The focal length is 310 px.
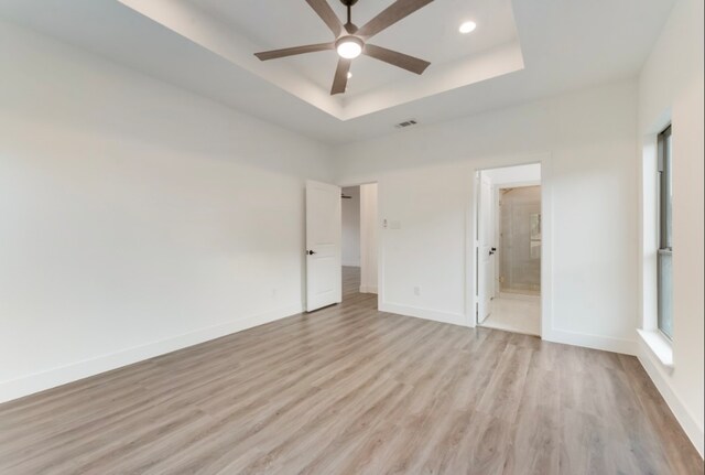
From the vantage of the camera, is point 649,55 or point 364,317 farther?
point 364,317

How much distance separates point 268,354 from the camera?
3229 mm

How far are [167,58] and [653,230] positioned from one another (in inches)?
189

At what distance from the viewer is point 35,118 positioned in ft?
8.14

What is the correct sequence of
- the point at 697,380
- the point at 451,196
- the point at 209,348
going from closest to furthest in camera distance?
the point at 697,380 < the point at 209,348 < the point at 451,196

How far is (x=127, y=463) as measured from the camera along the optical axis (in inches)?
67.0

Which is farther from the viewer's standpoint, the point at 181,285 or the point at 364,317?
the point at 364,317

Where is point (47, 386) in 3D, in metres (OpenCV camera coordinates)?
(-2.47, 1.21, 2.50)

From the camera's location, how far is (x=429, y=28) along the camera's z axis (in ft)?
9.36

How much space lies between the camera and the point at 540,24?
93.9 inches

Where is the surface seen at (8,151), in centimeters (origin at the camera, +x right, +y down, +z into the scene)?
(-264, -66, 236)

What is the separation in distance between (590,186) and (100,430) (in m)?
4.77

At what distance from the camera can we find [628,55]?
108 inches

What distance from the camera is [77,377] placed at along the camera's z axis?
104 inches

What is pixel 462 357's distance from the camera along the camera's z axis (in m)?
3.12

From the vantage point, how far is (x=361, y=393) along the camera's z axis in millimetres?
2430

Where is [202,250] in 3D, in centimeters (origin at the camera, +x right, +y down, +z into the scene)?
(-176, 15, 360)

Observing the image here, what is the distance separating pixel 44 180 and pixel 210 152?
1528 millimetres

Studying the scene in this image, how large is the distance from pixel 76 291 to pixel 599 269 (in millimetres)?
5085

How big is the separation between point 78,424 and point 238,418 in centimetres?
105

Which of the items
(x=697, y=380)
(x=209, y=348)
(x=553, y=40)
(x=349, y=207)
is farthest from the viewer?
(x=349, y=207)

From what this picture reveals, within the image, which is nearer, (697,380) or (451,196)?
(697,380)

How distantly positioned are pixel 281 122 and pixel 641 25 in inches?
150
